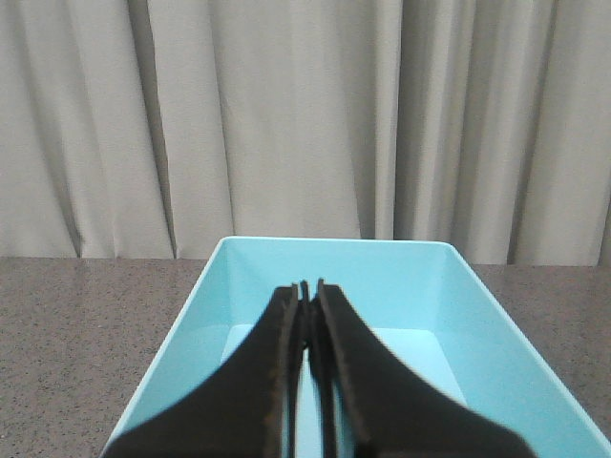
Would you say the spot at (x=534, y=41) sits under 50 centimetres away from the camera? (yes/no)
No

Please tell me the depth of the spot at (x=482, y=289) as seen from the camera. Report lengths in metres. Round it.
I'd say 0.38 metres.

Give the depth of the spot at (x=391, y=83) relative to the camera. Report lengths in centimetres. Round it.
62 centimetres.

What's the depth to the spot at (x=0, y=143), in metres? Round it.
The spot at (x=0, y=143) sits about 0.64 metres away.

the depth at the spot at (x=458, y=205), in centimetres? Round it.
Maybe 71 centimetres.

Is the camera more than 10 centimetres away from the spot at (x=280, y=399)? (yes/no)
No

